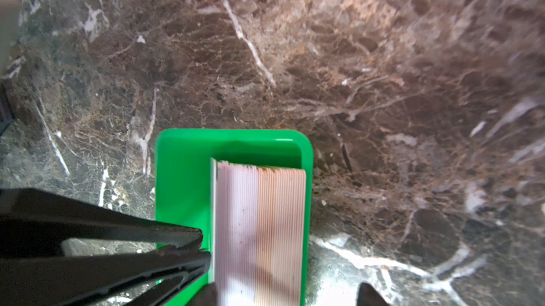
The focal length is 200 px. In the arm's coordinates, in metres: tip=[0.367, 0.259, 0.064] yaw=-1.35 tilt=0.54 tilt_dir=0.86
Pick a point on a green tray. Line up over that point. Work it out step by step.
Green tray: at (186, 148)
Where the gripper would land: (284, 292)
Error right in the image ~ -0.071 m
Error up in the image ~ 0.067 m
Image right, in the arm's axes = (cos(yaw), sin(yaw)) = (cos(-1.35), sin(-1.35)) = (0.219, -0.976)
Image up, in the arm's axes = (-sin(yaw), cos(yaw)) = (0.976, 0.219)
Move = error right * image right + error up * image up = -0.071 * (0.219, -0.976) + 0.067 * (0.976, 0.219) = (0.050, 0.084) m
New position = tip + move = (0.367, 0.259) + (0.050, 0.084) = (0.417, 0.343) m
Distance to move = sqrt(0.050**2 + 0.084**2) = 0.098 m
Lined up already (within 0.02 m)? 0.098 >= 0.02, so no
